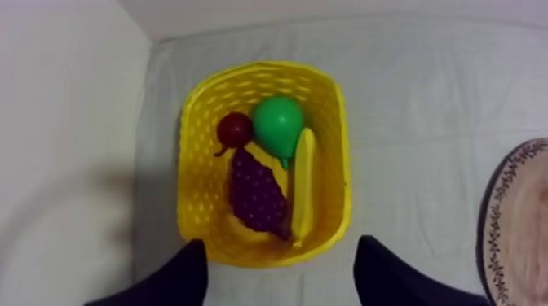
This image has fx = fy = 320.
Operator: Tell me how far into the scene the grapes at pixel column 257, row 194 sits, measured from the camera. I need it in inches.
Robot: 15.3 in
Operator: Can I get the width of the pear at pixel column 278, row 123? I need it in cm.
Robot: 6.4 cm
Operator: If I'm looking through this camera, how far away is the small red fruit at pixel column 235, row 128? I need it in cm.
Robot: 42.6 cm
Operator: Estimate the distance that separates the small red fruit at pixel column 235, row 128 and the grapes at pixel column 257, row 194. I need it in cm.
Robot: 9.8 cm
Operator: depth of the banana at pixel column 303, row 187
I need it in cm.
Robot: 37.8 cm
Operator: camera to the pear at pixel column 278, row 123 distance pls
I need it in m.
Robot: 0.402 m
